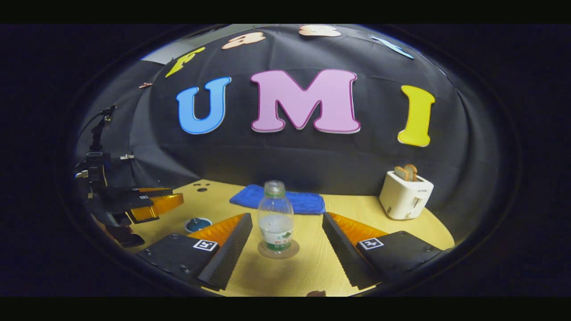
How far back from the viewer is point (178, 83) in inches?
21.75

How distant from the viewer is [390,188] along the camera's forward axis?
1.559 ft

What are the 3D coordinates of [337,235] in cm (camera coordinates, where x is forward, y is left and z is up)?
(10.4, -4.5, -5.6)

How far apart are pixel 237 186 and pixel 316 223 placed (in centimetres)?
47.8

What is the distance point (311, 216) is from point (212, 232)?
1.420 ft

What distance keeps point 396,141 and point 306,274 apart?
2.180 ft

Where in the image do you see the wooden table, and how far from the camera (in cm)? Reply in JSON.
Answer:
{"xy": [357, 209], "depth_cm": 52.3}

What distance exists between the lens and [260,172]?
69.2cm

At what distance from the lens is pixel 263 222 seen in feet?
0.875

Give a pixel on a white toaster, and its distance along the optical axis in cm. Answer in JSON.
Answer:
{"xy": [403, 198], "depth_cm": 37.7}

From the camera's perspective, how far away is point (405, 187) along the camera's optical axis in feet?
1.208

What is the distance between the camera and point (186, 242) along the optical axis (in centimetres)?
7.1

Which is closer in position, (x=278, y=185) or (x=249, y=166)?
(x=278, y=185)

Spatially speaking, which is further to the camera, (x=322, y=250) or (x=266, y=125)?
(x=266, y=125)

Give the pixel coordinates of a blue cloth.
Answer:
(292, 200)

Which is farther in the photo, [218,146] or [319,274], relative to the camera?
[218,146]

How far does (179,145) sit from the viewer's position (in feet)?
2.253

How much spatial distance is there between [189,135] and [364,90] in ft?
2.987

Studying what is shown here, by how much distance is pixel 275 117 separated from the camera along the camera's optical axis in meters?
0.570

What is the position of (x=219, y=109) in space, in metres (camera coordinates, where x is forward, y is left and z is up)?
(0.593, 0.298, 0.356)
